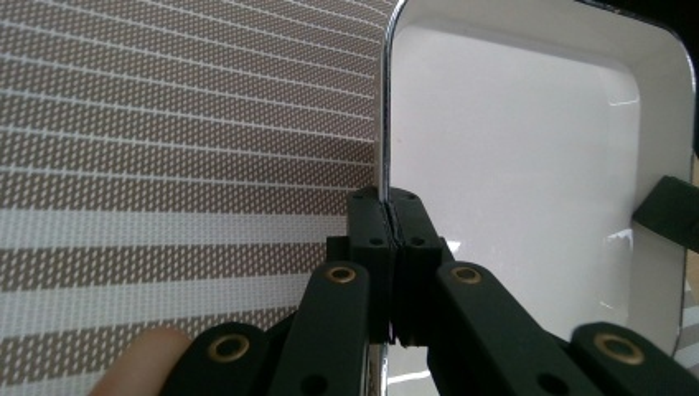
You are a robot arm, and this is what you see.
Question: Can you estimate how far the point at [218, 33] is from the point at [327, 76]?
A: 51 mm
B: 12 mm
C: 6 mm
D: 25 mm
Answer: A

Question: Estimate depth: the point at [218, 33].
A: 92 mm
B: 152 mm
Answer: B

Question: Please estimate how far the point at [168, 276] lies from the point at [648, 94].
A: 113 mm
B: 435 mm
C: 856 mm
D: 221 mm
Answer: D

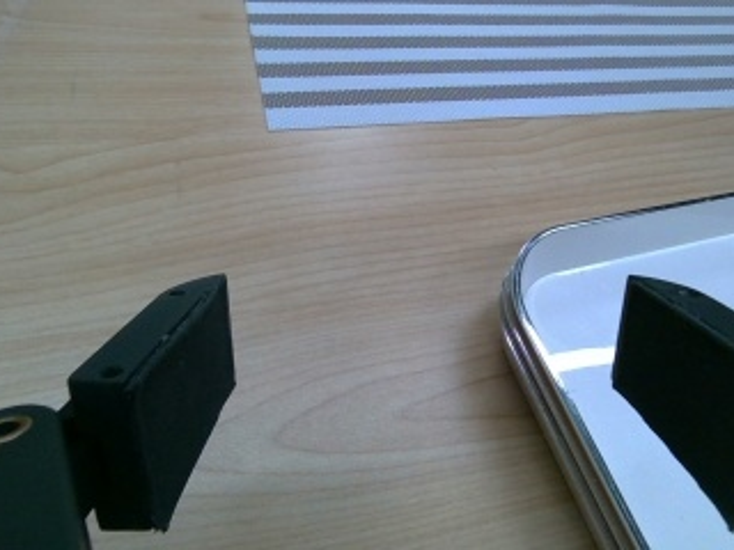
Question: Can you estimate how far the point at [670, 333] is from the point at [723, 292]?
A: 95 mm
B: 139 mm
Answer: B

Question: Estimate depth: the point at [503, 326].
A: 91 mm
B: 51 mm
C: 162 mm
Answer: C

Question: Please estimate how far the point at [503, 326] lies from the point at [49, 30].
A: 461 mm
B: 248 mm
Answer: B

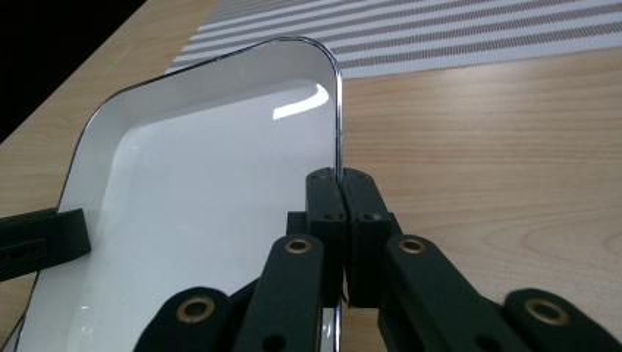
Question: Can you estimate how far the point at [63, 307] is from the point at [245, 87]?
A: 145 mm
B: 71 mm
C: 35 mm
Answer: A

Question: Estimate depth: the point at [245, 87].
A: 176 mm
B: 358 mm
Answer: A

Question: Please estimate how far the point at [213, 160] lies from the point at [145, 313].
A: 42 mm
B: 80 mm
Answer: B

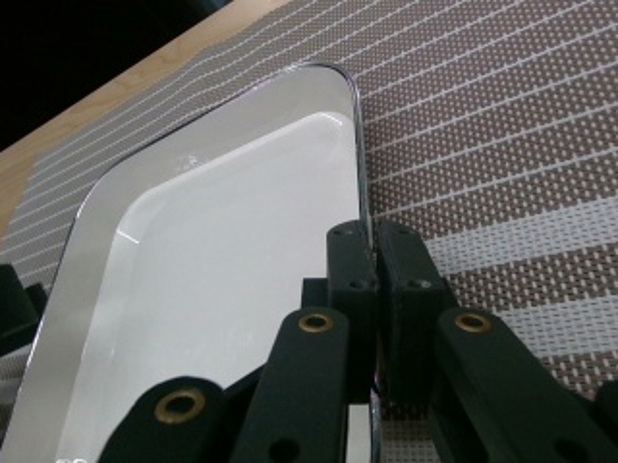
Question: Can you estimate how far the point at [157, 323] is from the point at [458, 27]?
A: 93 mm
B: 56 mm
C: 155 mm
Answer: C

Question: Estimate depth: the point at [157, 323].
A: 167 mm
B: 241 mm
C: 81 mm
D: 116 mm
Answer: A

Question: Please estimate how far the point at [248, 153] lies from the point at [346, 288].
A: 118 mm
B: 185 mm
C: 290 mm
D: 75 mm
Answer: A

